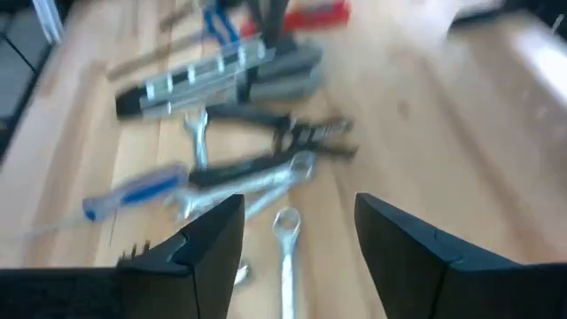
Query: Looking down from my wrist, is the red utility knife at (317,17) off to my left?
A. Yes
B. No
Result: B.
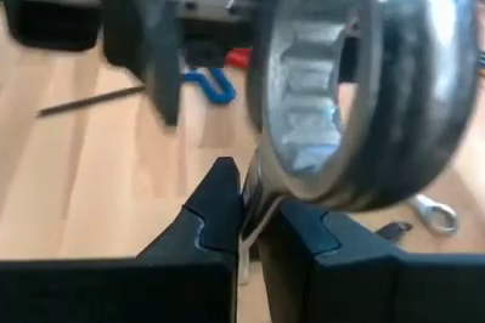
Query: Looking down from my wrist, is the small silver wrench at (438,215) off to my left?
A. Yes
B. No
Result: B.
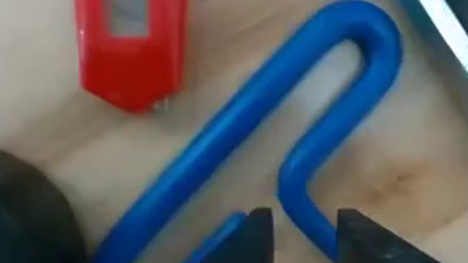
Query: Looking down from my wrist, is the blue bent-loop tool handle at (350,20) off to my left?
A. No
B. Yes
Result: A.
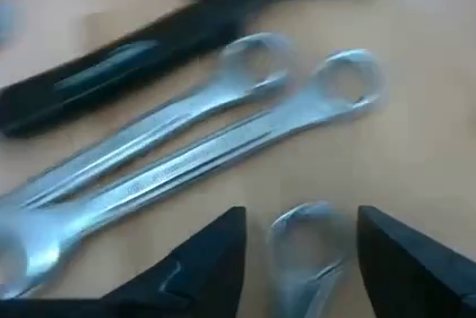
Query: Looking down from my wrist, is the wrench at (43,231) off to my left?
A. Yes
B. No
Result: A.
